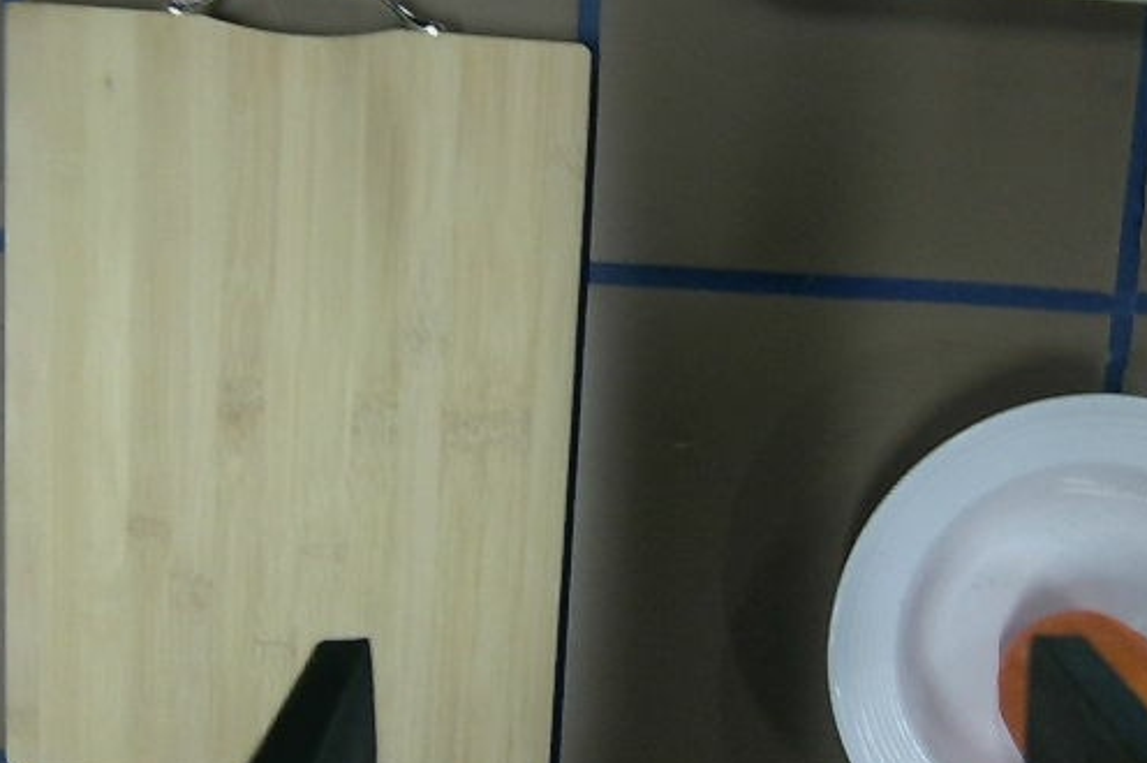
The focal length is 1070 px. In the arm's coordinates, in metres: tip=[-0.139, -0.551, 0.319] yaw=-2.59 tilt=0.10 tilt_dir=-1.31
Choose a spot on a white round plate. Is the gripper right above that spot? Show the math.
White round plate: at (1134, 509)
Where the gripper would land: (623, 396)
Offset right in the image ≈ 0.221 m
Offset up in the image ≈ -0.053 m
Image right, in the arm's axes = (cos(yaw), sin(yaw)) = (cos(-2.59), sin(-2.59)) = (-0.852, -0.524)
Image up, in the arm's axes = (-sin(yaw), cos(yaw)) = (0.524, -0.852)
Move = offset right × image right + offset up × image up = 0.221 × (-0.852, -0.524) + (-0.053) × (0.524, -0.852) = (-0.216, -0.071) m
Target = tip + move = (-0.139, -0.551) + (-0.216, -0.071) = (-0.355, -0.622) m
Distance to move = √((-0.216)² + (-0.071)²) = 0.227 m
Lined up (within 0.02 m)? 0.227 ≥ 0.02, so no
